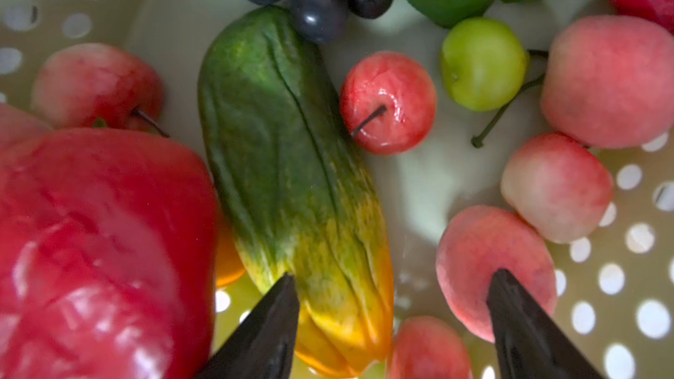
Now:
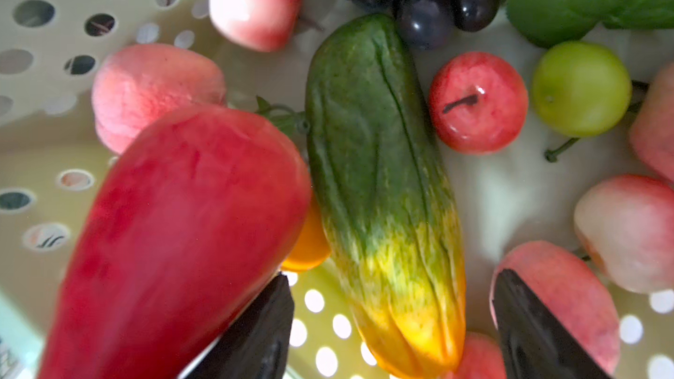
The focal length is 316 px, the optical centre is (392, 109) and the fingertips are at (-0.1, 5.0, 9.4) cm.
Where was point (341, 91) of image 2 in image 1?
[233, 91]
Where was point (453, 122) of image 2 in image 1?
[369, 132]
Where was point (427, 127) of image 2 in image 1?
[338, 123]
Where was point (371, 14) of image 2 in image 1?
[262, 8]
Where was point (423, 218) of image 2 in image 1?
[332, 214]
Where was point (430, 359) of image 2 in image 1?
[356, 352]
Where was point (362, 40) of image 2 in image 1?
[251, 35]
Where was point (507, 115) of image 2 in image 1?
[415, 120]
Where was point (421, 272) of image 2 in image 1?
[334, 269]
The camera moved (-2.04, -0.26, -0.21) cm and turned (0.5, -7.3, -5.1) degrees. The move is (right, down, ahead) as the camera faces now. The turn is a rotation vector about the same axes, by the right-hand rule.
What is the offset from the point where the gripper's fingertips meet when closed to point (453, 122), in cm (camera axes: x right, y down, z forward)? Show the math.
Same point in image 1: (369, 132)
Lens distortion: small
Without the rotation = (369, 132) rotated by (-0.5, 7.3, 5.1) degrees = (407, 134)
Parallax in x = 407 - 453 = -46 px
Pixels from centre = 407 - 392 = 15 px
Depth = (focal length · move right - pixels from centre · move ahead) / parallax = (316 · (-2.04) - 15 · (-0.21)) / (-46) = (-644.64 - (-3.15)) / (-46) = -641.49 / (-46) = 13.9 cm
Right of the camera = (x - centre x) · depth / focal length = (453 - 392) · 13.9 / 316 = 2.7 cm
Down from the camera = (y - centre y) · depth / focal length = (122 - 109) · 13.9 / 316 = 0.6 cm
Offset = (right, down, depth) - fingertips = (2.7, 0.6, 13.9) - (-0.1, 5.0, 9.4) = (2.8, -4.4, 4.5) cm
Would closing now pinch that exact spot? no
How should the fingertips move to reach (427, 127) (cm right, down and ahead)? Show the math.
Same point in image 1: (338, 123)
Lens distortion: small
Without the rotation = (338, 123) rotated by (-0.5, 7.3, 5.1) degrees = (378, 123)
Parallax in x = 378 - 427 = -49 px
Pixels from centre = 378 - 392 = -14 px
Depth = (focal length · move right - pixels from centre · move ahead) / parallax = (316 · (-2.04) - (-14) · (-0.21)) / (-49) = (-644.64 - 2.94) / (-49) = -647.58 / (-49) = 13.2 cm
Right of the camera = (x - centre x) · depth / focal length = (427 - 392) · 13.2 / 316 = 1.5 cm
Down from the camera = (y - centre y) · depth / focal length = (127 - 109) · 13.2 / 316 = 0.8 cm
Offset = (right, down, depth) - fingertips = (1.5, 0.8, 13.2) - (-0.1, 5.0, 9.4) = (1.6, -4.2, 3.8) cm
Would closing now pinch that exact spot? no
